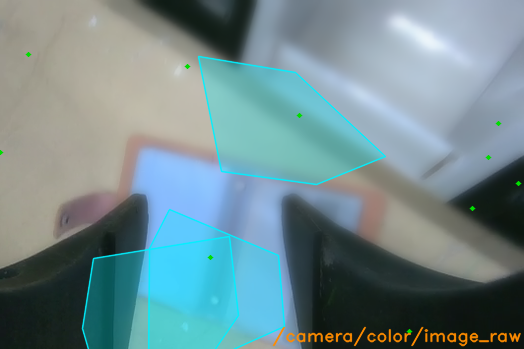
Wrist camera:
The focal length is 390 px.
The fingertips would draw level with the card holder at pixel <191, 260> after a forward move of 20 millimeters.
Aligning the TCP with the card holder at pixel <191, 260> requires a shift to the left.
